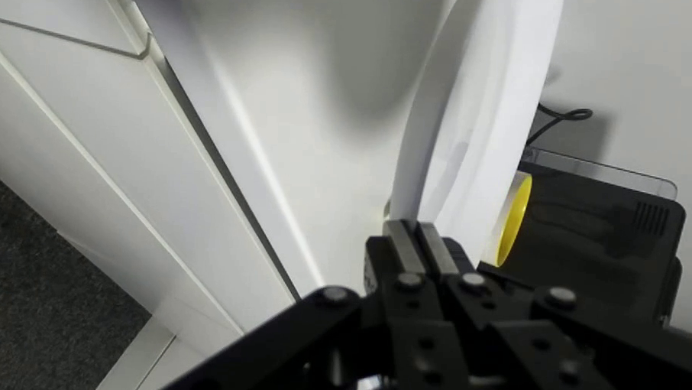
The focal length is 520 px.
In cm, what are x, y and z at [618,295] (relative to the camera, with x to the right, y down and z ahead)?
(31.4, 11.6, 63.3)

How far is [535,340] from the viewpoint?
0.100 metres

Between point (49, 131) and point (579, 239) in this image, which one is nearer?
point (49, 131)

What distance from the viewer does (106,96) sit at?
326 millimetres

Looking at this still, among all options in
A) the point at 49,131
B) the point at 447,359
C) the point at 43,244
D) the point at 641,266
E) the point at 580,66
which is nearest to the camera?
the point at 447,359

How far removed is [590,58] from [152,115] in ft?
2.299

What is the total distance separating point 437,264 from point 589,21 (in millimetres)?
734

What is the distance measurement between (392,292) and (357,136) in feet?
0.805

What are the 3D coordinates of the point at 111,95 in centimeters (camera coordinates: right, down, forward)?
(-14.8, -6.2, 31.9)

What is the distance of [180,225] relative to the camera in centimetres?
48.9

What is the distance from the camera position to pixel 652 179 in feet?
2.385

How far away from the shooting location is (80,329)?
1.351 m

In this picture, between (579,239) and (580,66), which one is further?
(580,66)

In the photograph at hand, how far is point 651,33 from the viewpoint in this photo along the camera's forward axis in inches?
28.74

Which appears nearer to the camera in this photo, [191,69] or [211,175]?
[191,69]

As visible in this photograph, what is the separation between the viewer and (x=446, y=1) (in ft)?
1.383

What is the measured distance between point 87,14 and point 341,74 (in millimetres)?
142

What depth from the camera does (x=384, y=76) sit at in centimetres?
36.5

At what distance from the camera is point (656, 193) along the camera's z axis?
0.711m

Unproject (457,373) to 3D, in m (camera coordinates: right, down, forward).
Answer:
(0.018, 0.030, 0.088)

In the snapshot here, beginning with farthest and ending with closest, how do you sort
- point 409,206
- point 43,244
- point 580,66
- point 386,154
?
point 43,244
point 580,66
point 386,154
point 409,206

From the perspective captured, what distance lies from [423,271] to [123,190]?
0.427 meters

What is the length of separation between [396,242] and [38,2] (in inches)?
9.61
